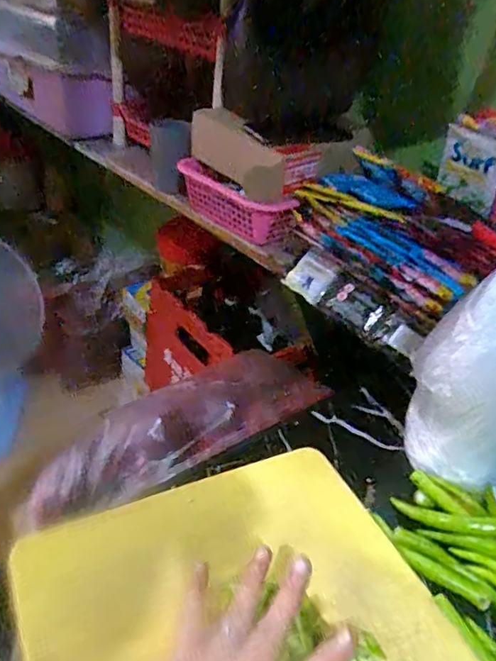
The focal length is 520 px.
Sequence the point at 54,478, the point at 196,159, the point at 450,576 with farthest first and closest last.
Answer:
the point at 196,159 > the point at 54,478 > the point at 450,576

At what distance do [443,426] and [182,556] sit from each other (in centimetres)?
25.7

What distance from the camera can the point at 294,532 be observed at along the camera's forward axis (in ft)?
1.506

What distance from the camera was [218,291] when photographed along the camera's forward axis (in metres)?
0.996

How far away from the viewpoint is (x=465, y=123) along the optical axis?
655mm

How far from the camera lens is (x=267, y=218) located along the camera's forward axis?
74.3 centimetres

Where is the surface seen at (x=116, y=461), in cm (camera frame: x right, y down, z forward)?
(-14.5, 14.4, 57.9)

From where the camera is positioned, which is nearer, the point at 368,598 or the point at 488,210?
the point at 368,598

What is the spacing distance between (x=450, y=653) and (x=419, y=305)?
0.333 metres

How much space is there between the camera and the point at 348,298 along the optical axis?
2.182 ft

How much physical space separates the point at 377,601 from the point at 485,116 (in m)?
0.549

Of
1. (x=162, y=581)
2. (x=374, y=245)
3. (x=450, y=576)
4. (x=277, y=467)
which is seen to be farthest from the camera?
(x=374, y=245)

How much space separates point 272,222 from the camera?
745 millimetres

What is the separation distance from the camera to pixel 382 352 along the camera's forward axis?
0.622 meters

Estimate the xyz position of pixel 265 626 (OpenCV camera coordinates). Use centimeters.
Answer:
(1.2, 19.8, 35.6)

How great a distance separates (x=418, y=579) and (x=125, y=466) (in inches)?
12.33

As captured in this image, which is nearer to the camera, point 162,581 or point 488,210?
point 162,581

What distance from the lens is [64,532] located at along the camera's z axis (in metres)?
0.429

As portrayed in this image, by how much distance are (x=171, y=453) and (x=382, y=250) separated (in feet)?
1.134

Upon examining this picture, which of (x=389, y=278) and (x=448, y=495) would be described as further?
(x=389, y=278)

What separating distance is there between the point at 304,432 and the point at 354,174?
35.5 centimetres

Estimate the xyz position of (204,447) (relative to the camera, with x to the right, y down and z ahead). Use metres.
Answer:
(-0.050, 0.132, 0.596)

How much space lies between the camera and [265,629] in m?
0.355
